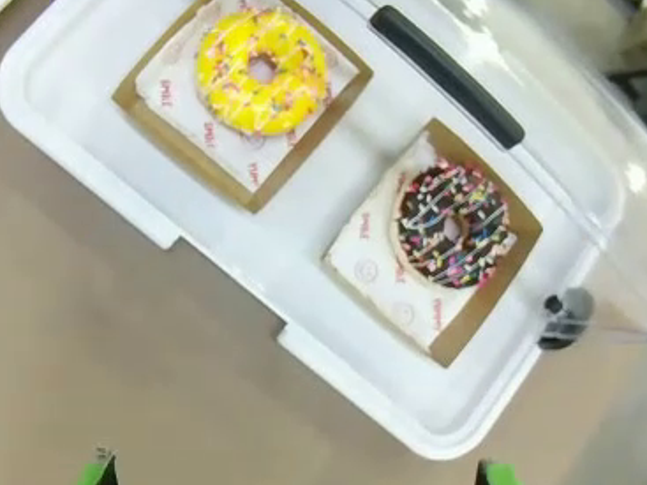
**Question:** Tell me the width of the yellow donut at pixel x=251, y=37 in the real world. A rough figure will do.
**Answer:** 9 centimeters

